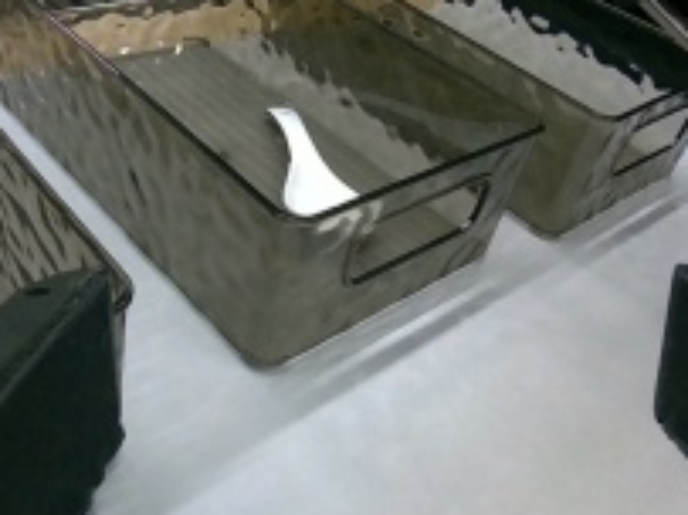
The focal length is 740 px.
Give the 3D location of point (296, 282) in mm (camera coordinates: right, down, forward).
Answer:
(-17, 9, 257)

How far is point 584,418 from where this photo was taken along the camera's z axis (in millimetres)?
300

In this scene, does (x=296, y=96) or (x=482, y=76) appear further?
(x=296, y=96)

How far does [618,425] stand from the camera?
11.87 inches

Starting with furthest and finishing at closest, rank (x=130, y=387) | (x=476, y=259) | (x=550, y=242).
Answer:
1. (x=550, y=242)
2. (x=476, y=259)
3. (x=130, y=387)

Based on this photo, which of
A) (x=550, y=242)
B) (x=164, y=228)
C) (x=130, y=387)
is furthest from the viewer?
(x=550, y=242)

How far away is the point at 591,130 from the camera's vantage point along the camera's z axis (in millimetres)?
353

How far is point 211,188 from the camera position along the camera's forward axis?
0.260 meters

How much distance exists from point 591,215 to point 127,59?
0.964ft

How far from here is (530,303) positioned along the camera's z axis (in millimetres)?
350

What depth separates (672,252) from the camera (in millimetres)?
413

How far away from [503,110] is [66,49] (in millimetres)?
195

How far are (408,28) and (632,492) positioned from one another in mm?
265

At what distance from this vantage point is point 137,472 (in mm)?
240

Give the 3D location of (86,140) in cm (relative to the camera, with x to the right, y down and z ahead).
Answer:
(-11.5, -5.2, 32.5)

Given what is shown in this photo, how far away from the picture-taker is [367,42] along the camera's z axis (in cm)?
38.4

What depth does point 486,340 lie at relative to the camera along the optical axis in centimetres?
32.4

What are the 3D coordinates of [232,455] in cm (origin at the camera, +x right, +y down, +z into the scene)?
(-3.8, 6.8, 25.2)

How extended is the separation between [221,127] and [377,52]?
0.097 m

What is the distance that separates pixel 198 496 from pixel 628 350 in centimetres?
20.8

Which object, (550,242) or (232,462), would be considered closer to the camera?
(232,462)

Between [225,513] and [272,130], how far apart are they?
0.786 feet

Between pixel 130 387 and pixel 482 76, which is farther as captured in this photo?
pixel 482 76
